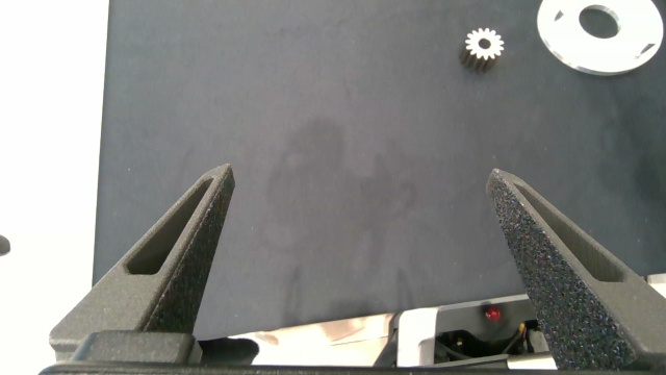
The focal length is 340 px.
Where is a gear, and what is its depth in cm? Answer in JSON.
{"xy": [482, 48], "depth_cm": 38.3}
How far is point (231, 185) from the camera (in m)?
0.12
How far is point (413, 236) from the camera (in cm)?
35.4
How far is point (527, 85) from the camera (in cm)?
39.8
